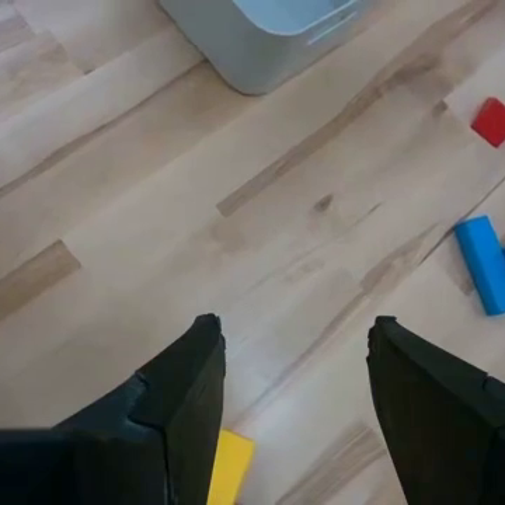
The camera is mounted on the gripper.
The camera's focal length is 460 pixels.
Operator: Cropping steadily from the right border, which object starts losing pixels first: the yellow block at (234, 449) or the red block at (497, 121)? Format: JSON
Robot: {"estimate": "the red block"}
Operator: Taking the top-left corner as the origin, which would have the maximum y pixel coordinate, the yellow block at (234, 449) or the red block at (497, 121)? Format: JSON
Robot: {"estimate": "the yellow block"}
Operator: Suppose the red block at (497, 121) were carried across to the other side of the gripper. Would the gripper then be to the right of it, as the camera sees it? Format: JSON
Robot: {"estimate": "yes"}
